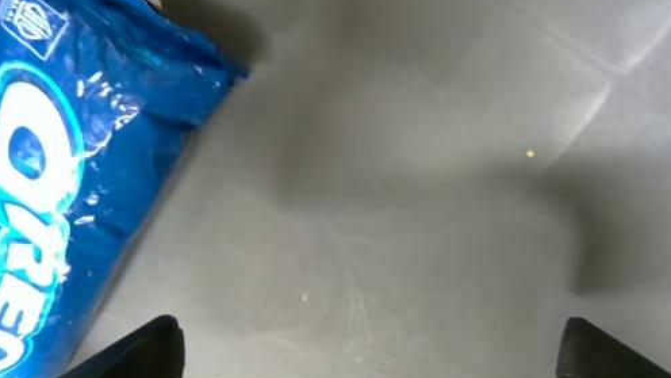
**Estimate the true distance between the surface at (317,273) and the blue Oreo packet at (53,171).**
7.3 cm

**Taking 20 cm as the threshold, is the blue Oreo packet at (53,171) beyond it from the camera?**
no

**Quick one: depth of the surface at (338,232)?**
12.8 cm

**Using depth, how far is the surface at (576,286) from the surface at (443,247)?**
3.6 cm

**What distance separates the surface at (252,310) from the camera?**
14.4 cm

**i need the depth for the surface at (443,247)**
11.9 cm

**Find the distance between the surface at (391,132) and the camera.**
11.6 cm

